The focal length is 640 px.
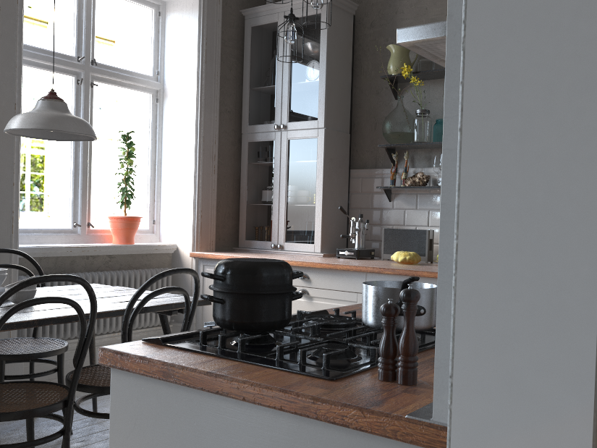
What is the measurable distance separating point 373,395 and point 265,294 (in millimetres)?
386

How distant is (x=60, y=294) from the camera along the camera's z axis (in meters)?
3.08

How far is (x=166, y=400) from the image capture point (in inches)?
46.9

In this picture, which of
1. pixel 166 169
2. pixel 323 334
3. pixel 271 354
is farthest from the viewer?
pixel 166 169

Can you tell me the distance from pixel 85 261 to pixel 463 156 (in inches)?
154

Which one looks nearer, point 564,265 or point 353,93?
point 564,265

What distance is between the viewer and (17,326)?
7.60ft

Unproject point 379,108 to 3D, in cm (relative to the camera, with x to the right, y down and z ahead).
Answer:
(61, -86, 481)

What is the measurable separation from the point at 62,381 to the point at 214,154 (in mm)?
2199

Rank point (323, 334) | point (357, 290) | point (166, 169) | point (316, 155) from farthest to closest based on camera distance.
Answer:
1. point (166, 169)
2. point (316, 155)
3. point (357, 290)
4. point (323, 334)

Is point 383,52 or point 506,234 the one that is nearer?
point 506,234

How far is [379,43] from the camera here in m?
4.82

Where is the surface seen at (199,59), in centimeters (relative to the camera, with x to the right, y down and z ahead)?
(-73, -122, 479)

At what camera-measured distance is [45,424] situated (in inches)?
134

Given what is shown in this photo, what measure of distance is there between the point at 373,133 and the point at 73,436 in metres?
2.92

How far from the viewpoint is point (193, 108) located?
4803 millimetres

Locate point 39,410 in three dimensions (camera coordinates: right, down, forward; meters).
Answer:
(-0.89, 0.64, 2.22)

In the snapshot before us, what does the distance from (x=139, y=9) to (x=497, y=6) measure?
9.27 m

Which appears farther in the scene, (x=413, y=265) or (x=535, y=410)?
(x=413, y=265)

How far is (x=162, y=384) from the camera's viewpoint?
1198mm

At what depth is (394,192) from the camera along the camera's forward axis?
4684 mm

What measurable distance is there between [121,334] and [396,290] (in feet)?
4.63

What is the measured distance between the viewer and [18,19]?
12.0 ft
